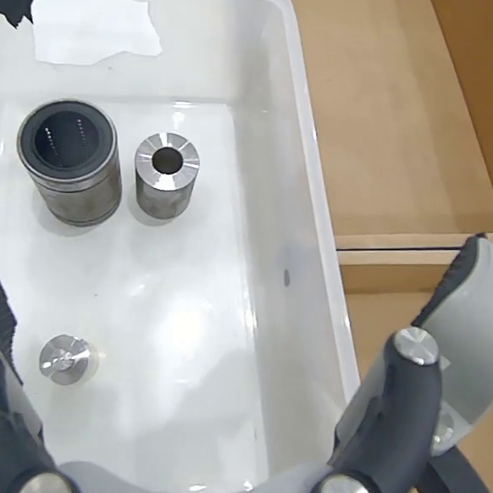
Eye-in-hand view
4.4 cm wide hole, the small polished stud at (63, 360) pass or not yes
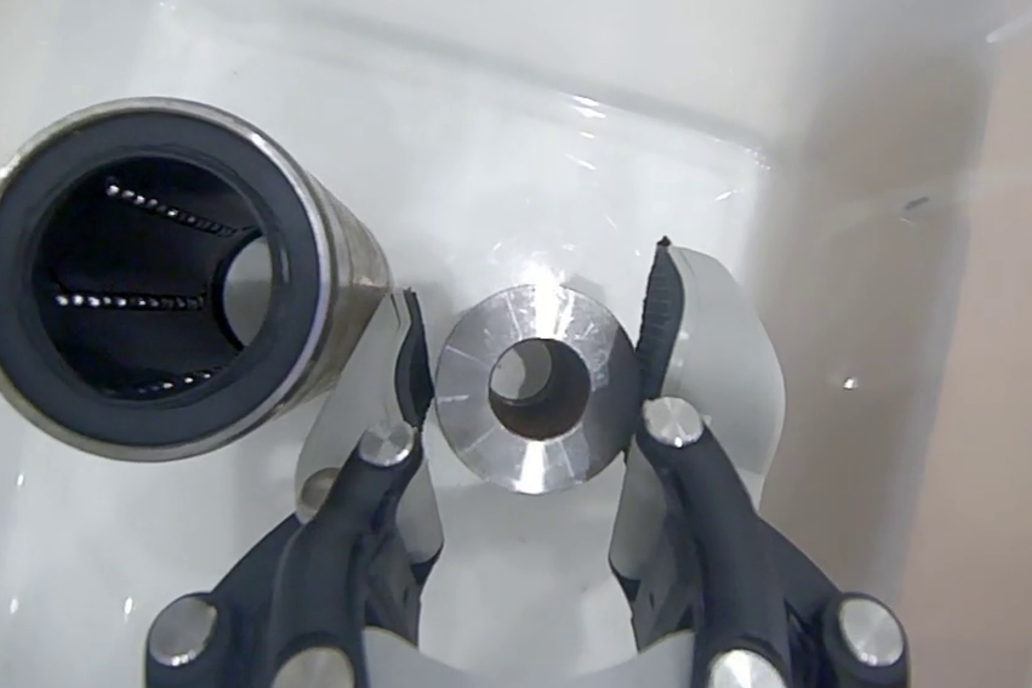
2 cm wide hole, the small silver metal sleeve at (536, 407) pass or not no
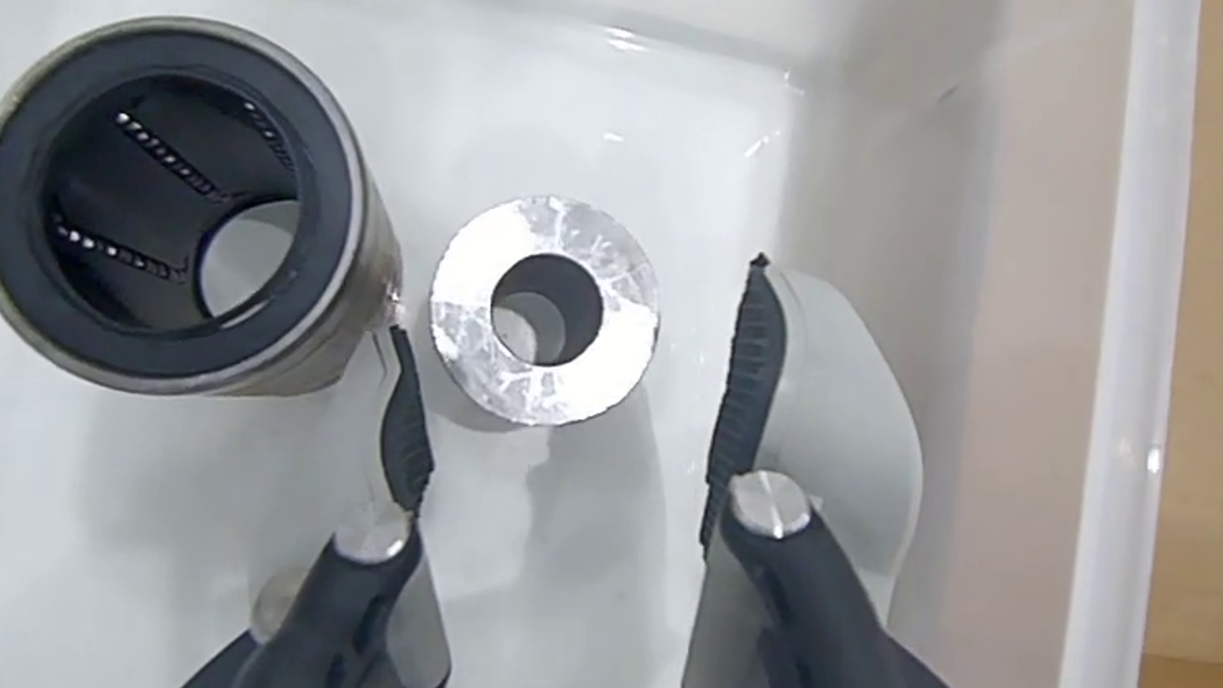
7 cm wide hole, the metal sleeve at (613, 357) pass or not yes
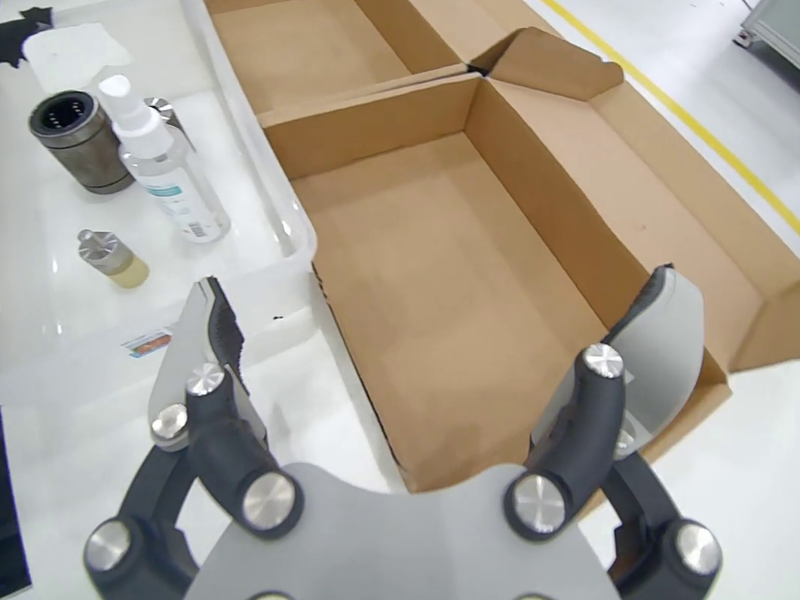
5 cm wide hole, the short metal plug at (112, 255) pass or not yes
